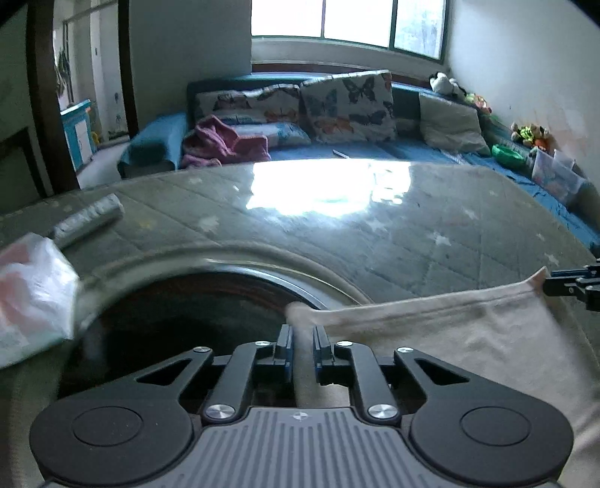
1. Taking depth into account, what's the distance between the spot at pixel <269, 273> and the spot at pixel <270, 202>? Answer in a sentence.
Between the spot at pixel <269, 273> and the spot at pixel <270, 202>, the distance is 114 mm.
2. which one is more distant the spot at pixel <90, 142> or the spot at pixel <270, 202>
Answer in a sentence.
In terms of distance to the camera, between the spot at pixel <90, 142> and the spot at pixel <270, 202> the larger belongs to the spot at pixel <90, 142>.
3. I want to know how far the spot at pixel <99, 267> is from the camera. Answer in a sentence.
In this image, the depth of the spot at pixel <99, 267> is roughly 223 mm.
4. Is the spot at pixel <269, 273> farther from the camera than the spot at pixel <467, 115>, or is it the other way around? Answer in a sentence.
Of the spot at pixel <269, 273> and the spot at pixel <467, 115>, the one with the larger depth is the spot at pixel <467, 115>.
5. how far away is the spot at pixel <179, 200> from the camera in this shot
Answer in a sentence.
From the look of it, the spot at pixel <179, 200> is 313 mm from the camera.
